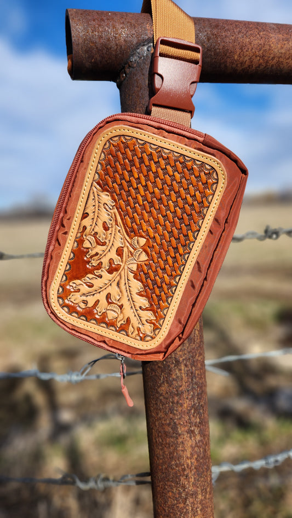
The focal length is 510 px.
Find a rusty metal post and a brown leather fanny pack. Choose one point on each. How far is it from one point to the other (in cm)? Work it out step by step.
Rusty metal post: pixel (175, 395), depth ~ 44.7 cm
Brown leather fanny pack: pixel (141, 234), depth ~ 42.0 cm
Offset in the image plane ~ 14.4 cm
Depth offset = 44.7 - 42.0 = 2.7 cm
Total distance = sqrt(offset in the image plane**2 + depth offset**2) = sqrt(14.4**2 + 2.7**2) = 14.7 cm
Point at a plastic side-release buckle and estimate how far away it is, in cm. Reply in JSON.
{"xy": [175, 75], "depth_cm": 40.8}
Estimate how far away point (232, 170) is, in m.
0.407
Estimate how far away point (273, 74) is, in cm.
46.7
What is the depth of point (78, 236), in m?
0.428
